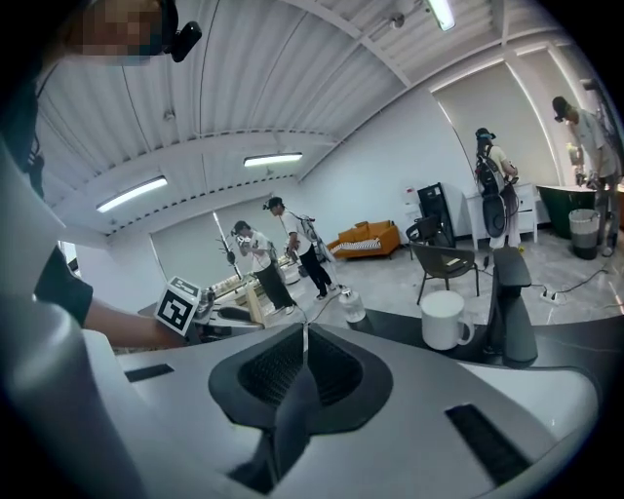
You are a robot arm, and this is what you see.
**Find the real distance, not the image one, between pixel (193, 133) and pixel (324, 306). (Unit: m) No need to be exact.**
2.95 metres

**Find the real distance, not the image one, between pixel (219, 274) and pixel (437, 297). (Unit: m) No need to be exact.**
4.13 metres

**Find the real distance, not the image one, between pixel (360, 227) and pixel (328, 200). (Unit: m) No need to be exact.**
1.14 metres

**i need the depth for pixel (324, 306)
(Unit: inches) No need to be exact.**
78 inches

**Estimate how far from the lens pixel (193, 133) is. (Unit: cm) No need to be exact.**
130 centimetres

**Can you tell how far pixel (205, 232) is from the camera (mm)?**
3254 millimetres

